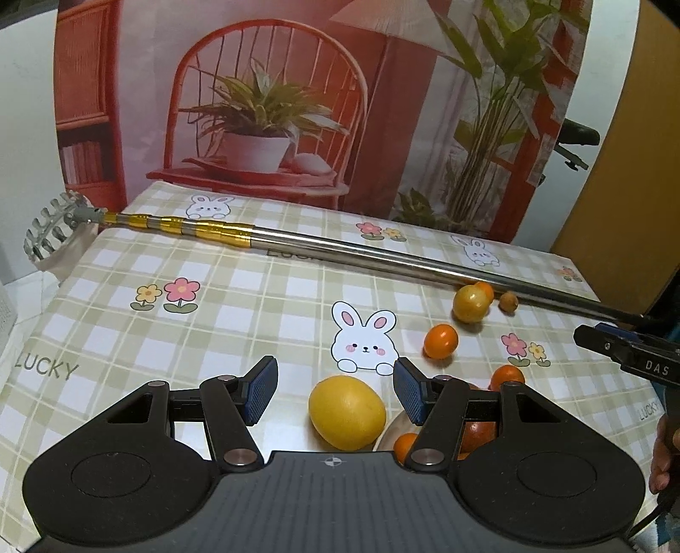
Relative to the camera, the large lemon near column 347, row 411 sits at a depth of 20.7 centimeters.
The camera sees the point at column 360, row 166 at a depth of 65.2 centimeters.
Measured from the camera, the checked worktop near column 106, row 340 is 24.7 centimeters away.
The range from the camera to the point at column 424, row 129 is 59.3 centimeters.
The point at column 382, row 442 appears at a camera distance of 21.2 centimeters.
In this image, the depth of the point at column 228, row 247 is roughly 38.8 centimeters.
